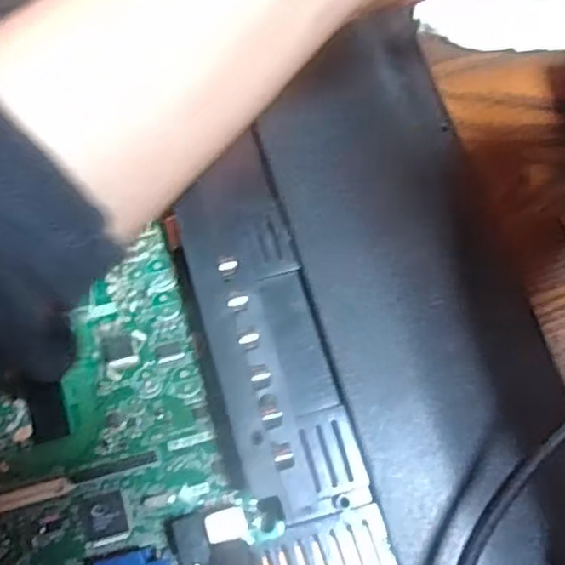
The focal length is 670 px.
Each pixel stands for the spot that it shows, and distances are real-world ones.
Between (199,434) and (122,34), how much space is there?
13.7 cm

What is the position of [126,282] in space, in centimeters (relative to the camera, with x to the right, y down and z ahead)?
(-5.9, 0.0, 24.6)

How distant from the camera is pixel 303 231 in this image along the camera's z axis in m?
0.264

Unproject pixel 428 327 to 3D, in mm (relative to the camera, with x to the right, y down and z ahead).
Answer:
(54, 17, 263)

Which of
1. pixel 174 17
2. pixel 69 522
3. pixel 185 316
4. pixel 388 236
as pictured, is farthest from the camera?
pixel 388 236

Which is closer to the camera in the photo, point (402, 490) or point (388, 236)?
point (402, 490)

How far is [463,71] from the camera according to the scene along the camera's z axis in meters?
0.347

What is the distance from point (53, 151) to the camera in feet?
0.478

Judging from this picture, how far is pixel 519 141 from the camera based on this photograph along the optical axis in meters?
0.339

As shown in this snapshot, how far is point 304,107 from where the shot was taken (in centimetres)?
28.0

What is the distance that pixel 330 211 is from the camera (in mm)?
269

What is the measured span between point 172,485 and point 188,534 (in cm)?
2.1

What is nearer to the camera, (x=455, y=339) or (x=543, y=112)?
(x=455, y=339)

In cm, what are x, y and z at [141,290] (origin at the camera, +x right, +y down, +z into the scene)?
(-5.3, 0.3, 24.6)

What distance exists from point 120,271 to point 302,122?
9.7 cm

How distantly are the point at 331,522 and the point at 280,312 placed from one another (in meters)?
0.077

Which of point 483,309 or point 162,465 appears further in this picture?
point 483,309

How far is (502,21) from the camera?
0.358 m

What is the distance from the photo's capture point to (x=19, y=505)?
0.717 feet

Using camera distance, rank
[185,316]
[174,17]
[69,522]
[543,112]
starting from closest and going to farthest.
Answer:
[174,17]
[69,522]
[185,316]
[543,112]

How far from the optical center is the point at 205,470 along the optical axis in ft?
0.759

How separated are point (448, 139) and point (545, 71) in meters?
0.076

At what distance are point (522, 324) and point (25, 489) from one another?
0.207m
